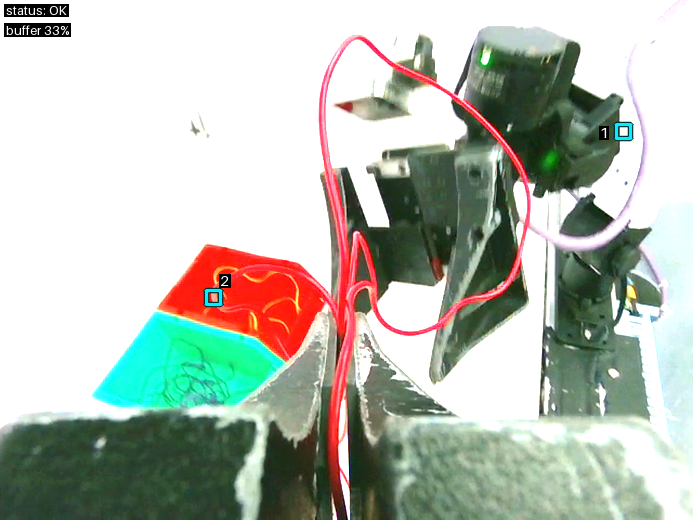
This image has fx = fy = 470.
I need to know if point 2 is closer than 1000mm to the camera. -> yes
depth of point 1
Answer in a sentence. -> That's 367mm.
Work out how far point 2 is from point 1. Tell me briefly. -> Around 503mm.
